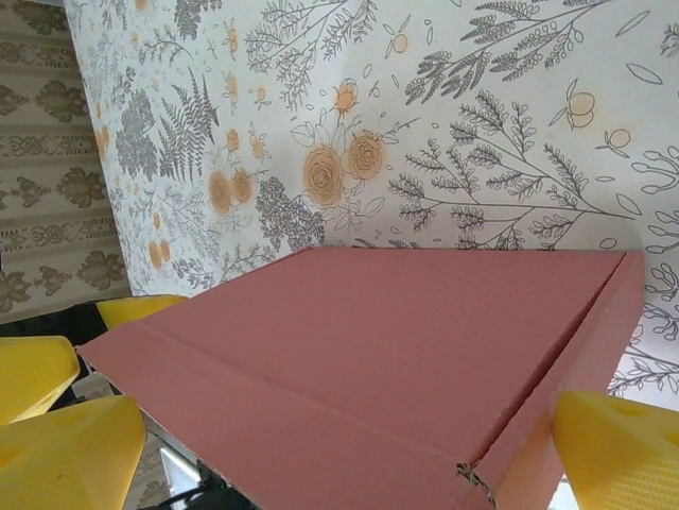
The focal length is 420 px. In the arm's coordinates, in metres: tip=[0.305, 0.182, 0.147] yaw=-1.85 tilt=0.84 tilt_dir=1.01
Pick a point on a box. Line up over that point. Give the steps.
Box: pixel (393, 340)
Where the gripper would land: (424, 367)
Error right in the picture ≈ -0.022 m
Error up in the picture ≈ -0.003 m
Picture right, in the arm's axes = (cos(yaw), sin(yaw)) = (cos(-1.85), sin(-1.85)) = (-0.276, -0.961)
Picture up, in the arm's axes = (-sin(yaw), cos(yaw)) = (0.961, -0.276)
Move = error right × picture right + error up × picture up = -0.022 × (-0.276, -0.961) + (-0.003) × (0.961, -0.276) = (0.003, 0.022) m
New position = tip + move = (0.305, 0.182) + (0.003, 0.022) = (0.308, 0.204) m
Length of the move = √(0.003² + 0.022²) = 0.022 m
Already lined up (within 0.02 m)? 0.022 ≥ 0.02, so no
